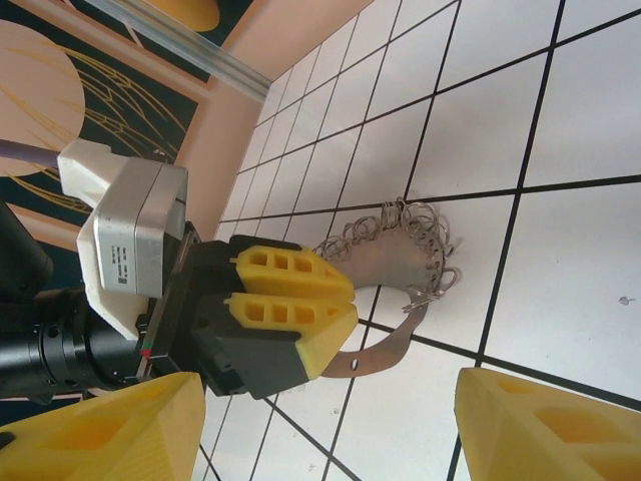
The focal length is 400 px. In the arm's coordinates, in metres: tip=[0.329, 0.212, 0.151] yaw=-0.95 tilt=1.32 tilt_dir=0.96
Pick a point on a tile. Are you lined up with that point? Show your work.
Tile: pixel (473, 150)
Spot straight below the gripper: (605, 462)
Error right in the image: about 0.001 m
Error up in the image: about 0.194 m
Image right, in the arm's axes = (cos(yaw), sin(yaw)) = (cos(-0.95), sin(-0.95)) = (0.582, -0.813)
Image up, in the arm's axes = (-sin(yaw), cos(yaw)) = (0.813, 0.582)
Move = error right * image right + error up * image up = 0.001 * (0.582, -0.813) + 0.194 * (0.813, 0.582) = (0.158, 0.112) m
Goal = tip + move = (0.329, 0.212) + (0.158, 0.112) = (0.487, 0.324) m
Length of the move = sqrt(0.158^2 + 0.112^2) = 0.194 m
Lined up (within 0.02 m)? 0.194 >= 0.02, so no
